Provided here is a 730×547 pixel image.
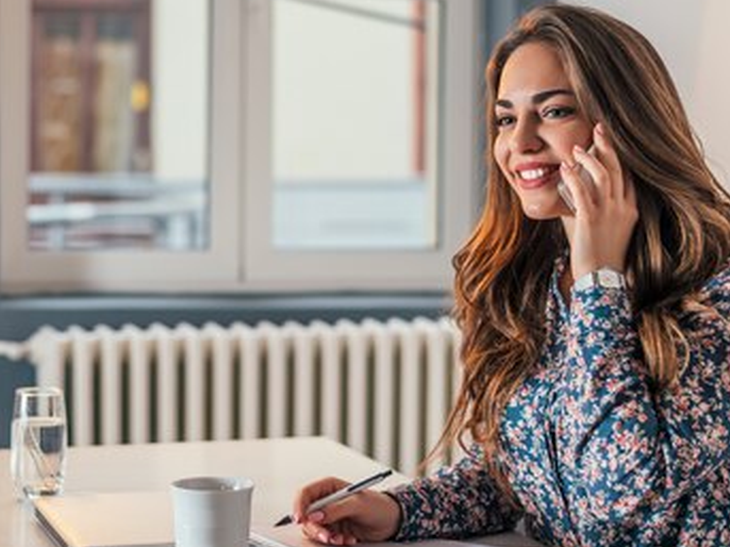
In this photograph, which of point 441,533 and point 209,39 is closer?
point 441,533

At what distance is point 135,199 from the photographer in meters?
3.56

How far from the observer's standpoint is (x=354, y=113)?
146 inches

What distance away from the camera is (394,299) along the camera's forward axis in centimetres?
349

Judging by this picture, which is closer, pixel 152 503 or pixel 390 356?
pixel 152 503

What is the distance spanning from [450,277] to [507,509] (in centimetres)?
177

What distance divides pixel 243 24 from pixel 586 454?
201cm

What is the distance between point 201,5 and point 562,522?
2016mm

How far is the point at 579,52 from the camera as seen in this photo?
182 cm

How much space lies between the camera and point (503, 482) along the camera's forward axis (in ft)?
6.05

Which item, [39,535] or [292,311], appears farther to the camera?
[292,311]

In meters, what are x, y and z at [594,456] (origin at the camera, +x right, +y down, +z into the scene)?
(0.23, 0.18, 1.65)

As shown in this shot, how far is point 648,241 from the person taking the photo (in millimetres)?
1793

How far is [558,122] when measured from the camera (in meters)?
1.84

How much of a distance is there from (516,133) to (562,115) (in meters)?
0.06

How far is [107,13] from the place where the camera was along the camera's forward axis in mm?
3484

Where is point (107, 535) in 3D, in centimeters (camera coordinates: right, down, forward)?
(-25, 26, 160)

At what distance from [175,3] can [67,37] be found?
0.82 feet

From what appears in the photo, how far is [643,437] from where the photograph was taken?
5.30 feet

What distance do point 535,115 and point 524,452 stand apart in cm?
38

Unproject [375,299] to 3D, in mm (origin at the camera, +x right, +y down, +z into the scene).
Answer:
(23, 55, 3507)
